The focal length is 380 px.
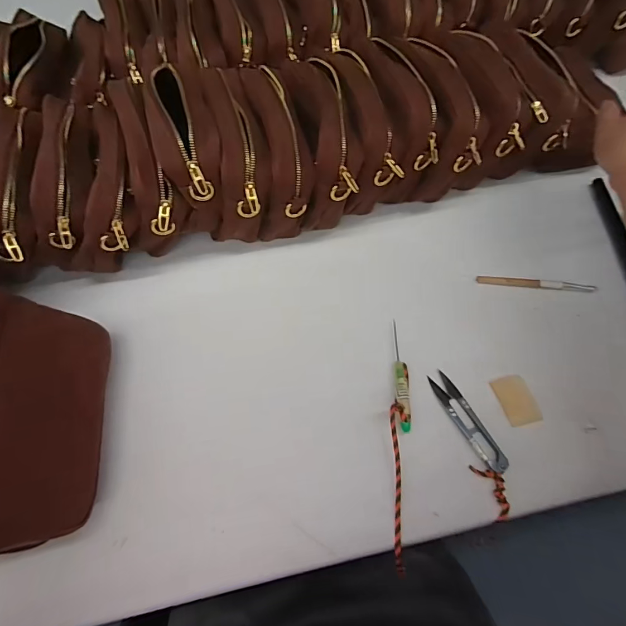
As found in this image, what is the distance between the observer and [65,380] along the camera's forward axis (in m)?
0.33

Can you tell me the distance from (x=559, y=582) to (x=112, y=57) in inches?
30.25

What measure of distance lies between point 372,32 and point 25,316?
1.734 ft

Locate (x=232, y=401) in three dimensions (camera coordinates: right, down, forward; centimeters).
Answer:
(-11.4, 12.6, 53.8)

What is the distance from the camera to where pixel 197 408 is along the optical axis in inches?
20.63

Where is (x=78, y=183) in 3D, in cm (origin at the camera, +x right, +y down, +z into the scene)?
(-25.1, -13.9, 40.7)

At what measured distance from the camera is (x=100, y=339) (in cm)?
37.6

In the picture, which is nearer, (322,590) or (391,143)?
(391,143)

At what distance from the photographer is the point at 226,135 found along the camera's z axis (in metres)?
0.38

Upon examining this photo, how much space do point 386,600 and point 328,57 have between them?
655 millimetres

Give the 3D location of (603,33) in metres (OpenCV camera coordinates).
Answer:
(0.466, -0.447, 0.607)

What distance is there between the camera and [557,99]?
0.43 m

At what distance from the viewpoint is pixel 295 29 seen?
0.50m

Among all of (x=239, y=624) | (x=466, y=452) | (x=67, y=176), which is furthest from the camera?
(x=239, y=624)

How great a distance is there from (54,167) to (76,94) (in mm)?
176

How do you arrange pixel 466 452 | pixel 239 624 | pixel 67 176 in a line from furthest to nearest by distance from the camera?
pixel 239 624
pixel 67 176
pixel 466 452

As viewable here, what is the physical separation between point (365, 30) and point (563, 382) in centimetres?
49.4

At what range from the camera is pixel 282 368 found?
0.55 meters

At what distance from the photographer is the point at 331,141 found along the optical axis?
0.39 m

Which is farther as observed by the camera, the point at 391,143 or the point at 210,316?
the point at 210,316

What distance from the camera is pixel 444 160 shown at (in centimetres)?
41.9

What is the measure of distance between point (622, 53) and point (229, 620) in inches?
40.59

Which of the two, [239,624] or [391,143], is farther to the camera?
[239,624]
